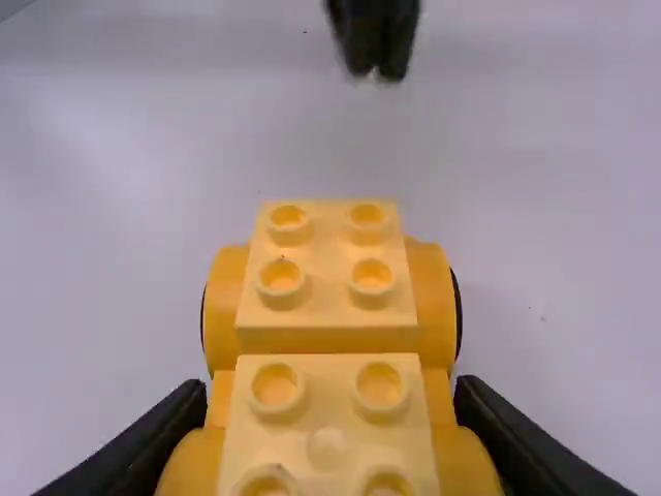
Input: At what distance from the camera does the point at (373,269) appear? A rough figure will do. Write numbers in words.
Output: three inches
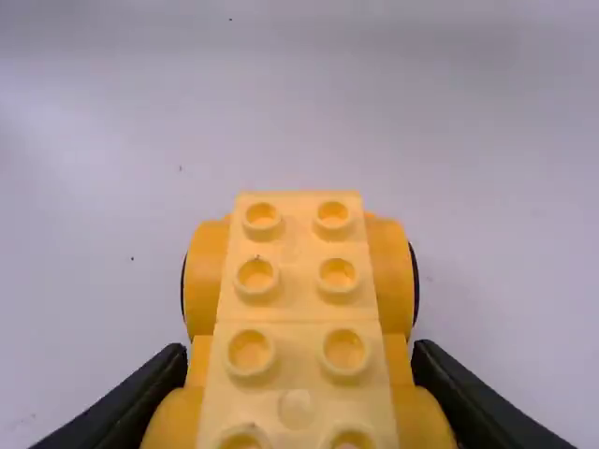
Input: At what distance from the camera does the point at (359,253) appear? A rough figure will do. Write numbers in words.
Output: three inches
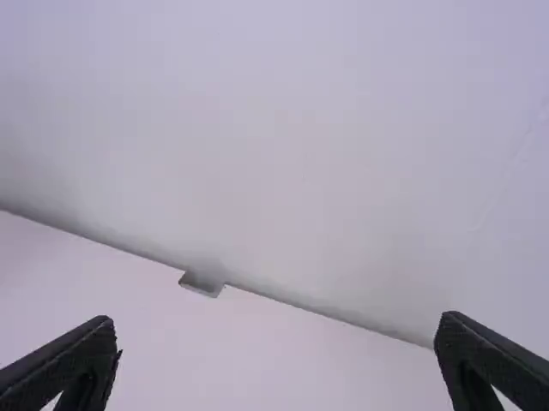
Input: At what distance from the camera does the point at (180,99) appear? A rough figure will do. Write numbers in words.
Output: sixteen inches
